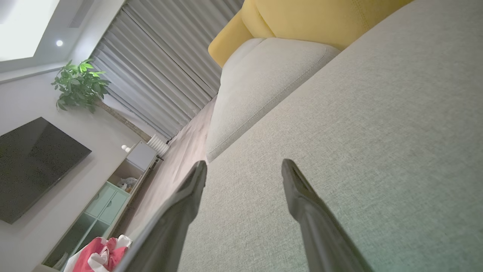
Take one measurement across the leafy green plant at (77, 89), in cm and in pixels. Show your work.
Real size ≈ 79.0 cm
Edges: (63, 109), (94, 68)
Size in the image = √((94 - 63)² + (109 - 68)²) = 51 px
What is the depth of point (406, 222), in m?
0.13
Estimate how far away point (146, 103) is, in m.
3.69
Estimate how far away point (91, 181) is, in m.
2.37
